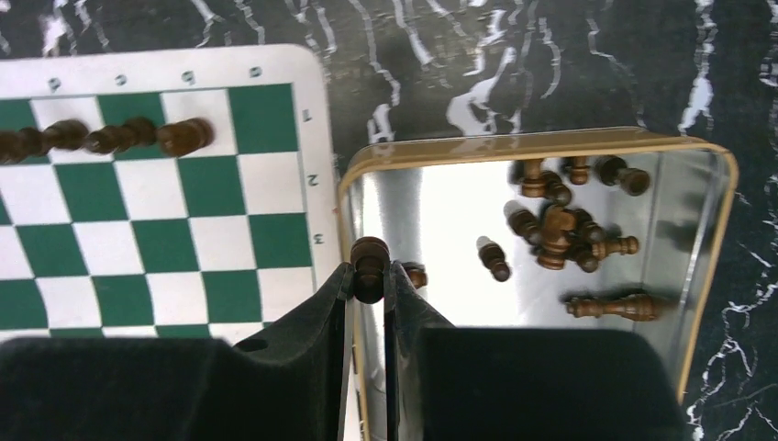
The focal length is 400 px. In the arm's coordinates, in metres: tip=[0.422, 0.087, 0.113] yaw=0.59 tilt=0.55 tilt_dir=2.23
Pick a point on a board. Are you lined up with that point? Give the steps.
Board: pixel (138, 239)
Going straight down, the gripper lands at: (380, 204)
Offset right in the image ≈ -0.152 m
Offset up in the image ≈ -0.024 m
Image right, in the arm's axes = (cos(yaw), sin(yaw)) = (cos(0.59), sin(0.59)) = (0.831, 0.556)
Image up, in the arm's axes = (-sin(yaw), cos(yaw)) = (-0.556, 0.831)
Move = offset right × image right + offset up × image up = -0.152 × (0.831, 0.556) + (-0.024) × (-0.556, 0.831) = (-0.113, -0.104) m
Target = tip + move = (0.422, 0.087) + (-0.113, -0.104) = (0.309, -0.017) m
Length of the move = √((-0.113)² + (-0.104)²) = 0.154 m
Lined up (within 0.02 m)? 0.154 ≥ 0.02, so no
